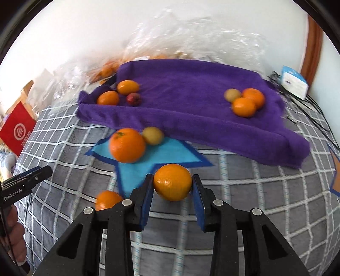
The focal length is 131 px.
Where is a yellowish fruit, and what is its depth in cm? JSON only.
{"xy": [152, 135], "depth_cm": 15.4}
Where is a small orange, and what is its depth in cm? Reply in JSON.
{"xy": [107, 199], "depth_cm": 10.4}
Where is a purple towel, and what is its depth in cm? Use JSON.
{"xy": [191, 89], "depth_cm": 23.2}
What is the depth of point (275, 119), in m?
0.14
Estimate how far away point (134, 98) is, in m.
0.20
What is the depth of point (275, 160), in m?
0.13
